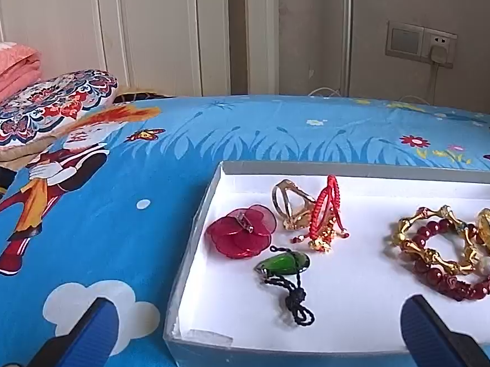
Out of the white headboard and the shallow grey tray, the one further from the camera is the white headboard.
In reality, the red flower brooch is 4.8 cm wide.
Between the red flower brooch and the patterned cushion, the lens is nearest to the red flower brooch.
